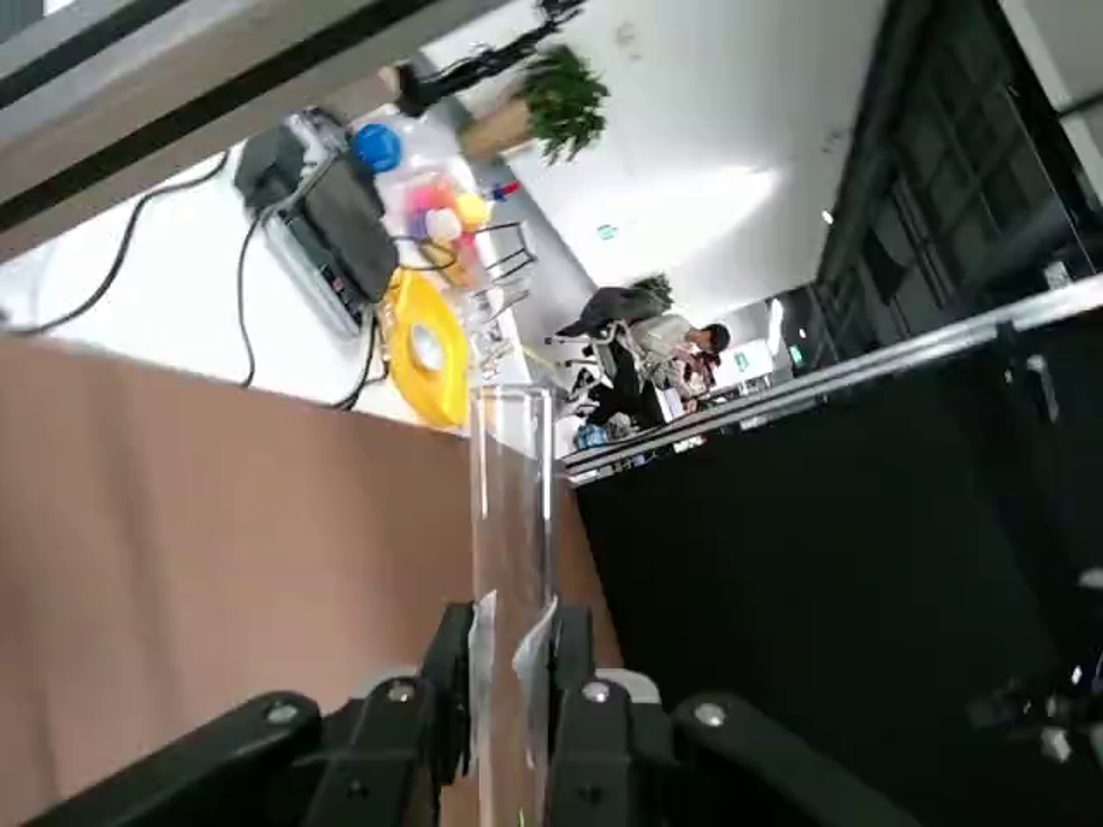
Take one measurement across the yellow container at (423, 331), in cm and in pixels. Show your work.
Real size ≈ 20.9 cm
Edges: (411, 270), (443, 425)
Size in the image = sqrt((443 - 411)^2 + (425 - 270)^2) = 158 px
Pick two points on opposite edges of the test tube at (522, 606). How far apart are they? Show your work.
Real size ≈ 1.6 cm
Edges: (476, 606), (555, 606)
Size in the image = 555 - 476 = 79 px
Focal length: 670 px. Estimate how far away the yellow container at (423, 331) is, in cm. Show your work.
Depth = focal length * real size / size in the image = 670 * 20.9 / 158 = 88.6 cm
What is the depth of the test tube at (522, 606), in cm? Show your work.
Depth = focal length * real size / size in the image = 670 * 1.6 / 79 = 13.6 cm
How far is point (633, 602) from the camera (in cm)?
135.4
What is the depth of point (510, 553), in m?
0.135
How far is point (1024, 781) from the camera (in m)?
1.112
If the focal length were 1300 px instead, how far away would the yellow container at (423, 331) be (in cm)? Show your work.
Depth = focal length * real size / size in the image = 1300 * 20.9 / 158 = 172.0 cm
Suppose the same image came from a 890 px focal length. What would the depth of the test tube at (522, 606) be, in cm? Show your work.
Depth = focal length * real size / size in the image = 890 * 1.6 / 79 = 18.0 cm
